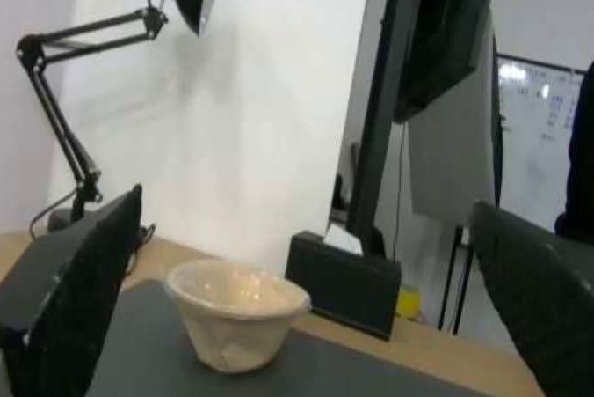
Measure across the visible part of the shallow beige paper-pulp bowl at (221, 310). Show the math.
True span ≈ 14.7 cm
Edge pixels: (163, 281), (284, 341)
Span in the image = √((284 - 163)² + (341 - 281)²) = 135 px
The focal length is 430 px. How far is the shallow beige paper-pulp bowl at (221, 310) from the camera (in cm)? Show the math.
Depth = focal length · true span / span in the image = 430 · 14.7 / 135 = 46.8 cm
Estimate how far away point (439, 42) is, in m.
0.94
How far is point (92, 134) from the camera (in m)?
1.03
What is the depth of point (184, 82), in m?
0.98
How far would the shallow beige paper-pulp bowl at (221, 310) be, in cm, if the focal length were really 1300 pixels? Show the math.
Depth = focal length · true span / span in the image = 1300 · 14.7 / 135 = 141.6 cm
